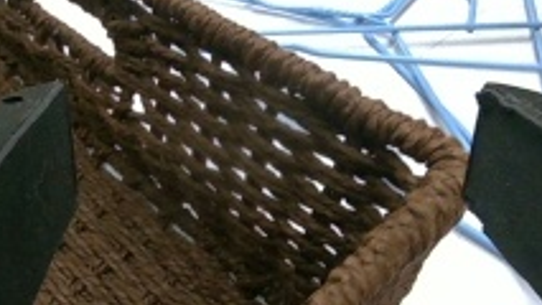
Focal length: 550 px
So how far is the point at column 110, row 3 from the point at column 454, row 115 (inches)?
8.0 in
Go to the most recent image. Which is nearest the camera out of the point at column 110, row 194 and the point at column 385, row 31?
the point at column 110, row 194
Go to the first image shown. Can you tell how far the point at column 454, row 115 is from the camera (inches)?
12.7 in
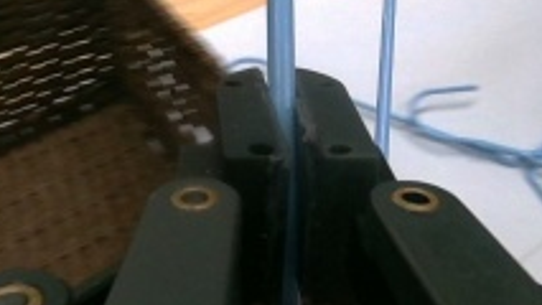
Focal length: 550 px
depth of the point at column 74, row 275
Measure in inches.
11.9 in
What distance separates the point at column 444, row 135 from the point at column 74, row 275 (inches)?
10.3 in
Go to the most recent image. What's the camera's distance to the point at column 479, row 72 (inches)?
17.6 in
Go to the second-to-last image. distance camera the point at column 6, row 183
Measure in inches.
3.0 in
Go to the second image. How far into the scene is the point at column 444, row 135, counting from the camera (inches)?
15.5 in
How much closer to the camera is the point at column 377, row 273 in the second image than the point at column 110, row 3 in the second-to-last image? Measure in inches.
5.1 in
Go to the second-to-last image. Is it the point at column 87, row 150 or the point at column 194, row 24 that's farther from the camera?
the point at column 87, row 150
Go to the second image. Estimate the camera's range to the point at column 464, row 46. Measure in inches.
18.4 in
